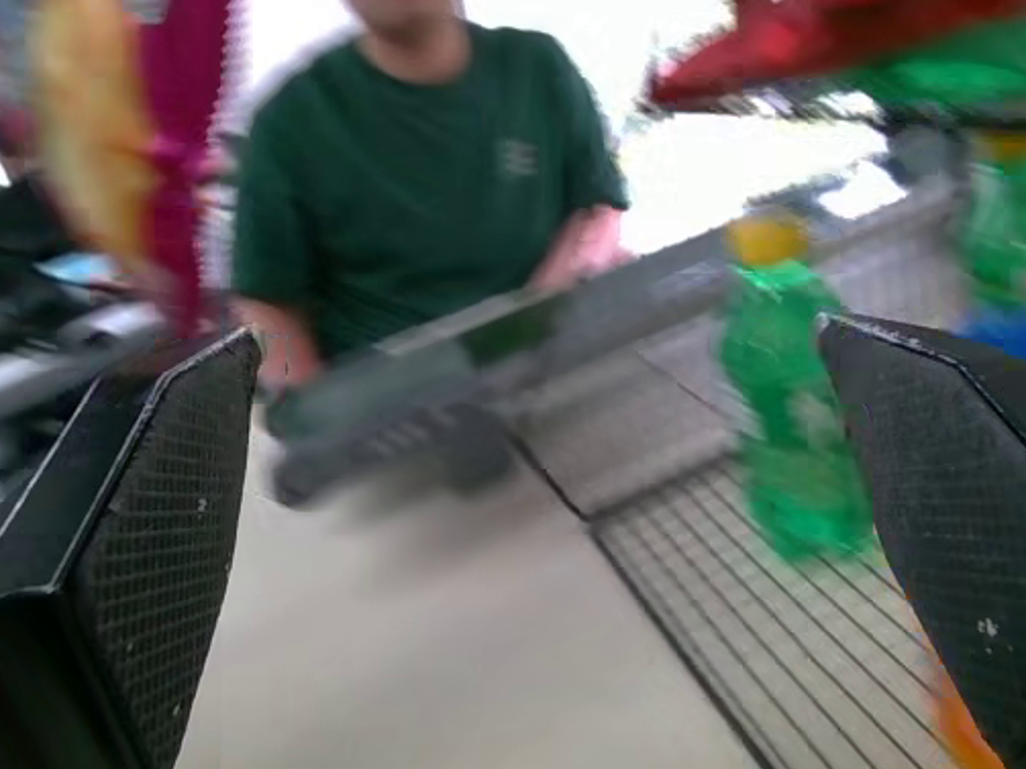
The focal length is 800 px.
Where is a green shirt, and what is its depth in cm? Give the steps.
Pixel: (396, 202)
Endpoints: (236, 241), (593, 103)
Span in pixels = √((593 - 236)² + (241 - 103)²) = 383 px
Real span ≈ 42.7 cm
Depth = focal length × real span / span in pixels = 800 × 42.7 / 383 = 89.2 cm
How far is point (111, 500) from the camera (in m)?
0.062
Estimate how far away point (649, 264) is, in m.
0.584
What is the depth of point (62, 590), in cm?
5.6
